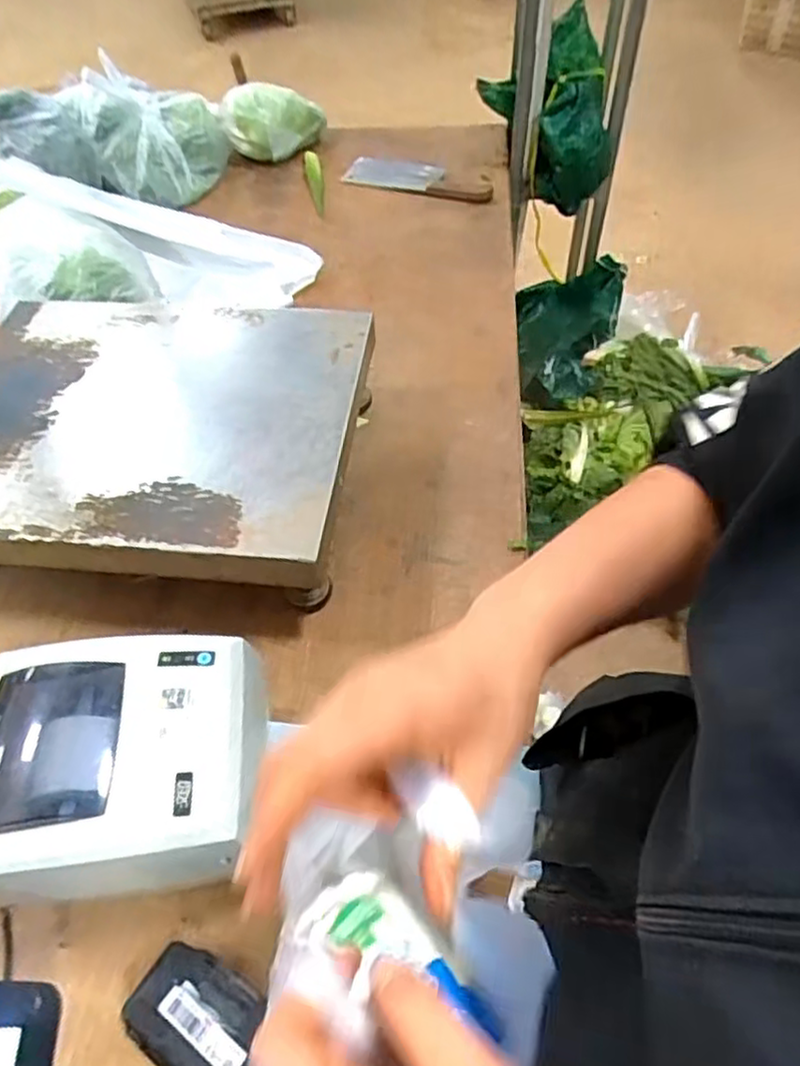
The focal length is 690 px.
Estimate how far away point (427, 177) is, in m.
1.302
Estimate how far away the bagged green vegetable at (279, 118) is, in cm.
134.1
